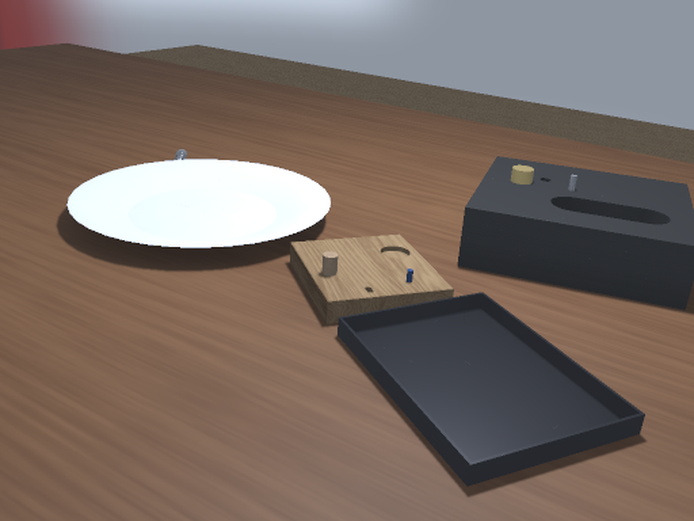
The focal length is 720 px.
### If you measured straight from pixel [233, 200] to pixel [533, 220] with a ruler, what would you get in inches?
11.9 inches

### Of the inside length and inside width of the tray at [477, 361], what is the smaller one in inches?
4.6 inches

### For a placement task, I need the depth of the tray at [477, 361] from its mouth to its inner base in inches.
0.5 inches

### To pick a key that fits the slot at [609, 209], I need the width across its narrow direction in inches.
1.5 inches

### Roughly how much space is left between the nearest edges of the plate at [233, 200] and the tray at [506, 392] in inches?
5.1 inches

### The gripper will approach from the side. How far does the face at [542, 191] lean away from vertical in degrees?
90°

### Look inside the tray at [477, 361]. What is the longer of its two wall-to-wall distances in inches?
6.2 inches

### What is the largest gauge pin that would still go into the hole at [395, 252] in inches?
1.0 inches

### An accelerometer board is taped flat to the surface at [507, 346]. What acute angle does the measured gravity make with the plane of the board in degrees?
90°

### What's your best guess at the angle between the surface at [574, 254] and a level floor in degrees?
90°

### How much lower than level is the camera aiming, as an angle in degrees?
24°

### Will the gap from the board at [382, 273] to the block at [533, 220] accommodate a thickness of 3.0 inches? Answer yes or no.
No

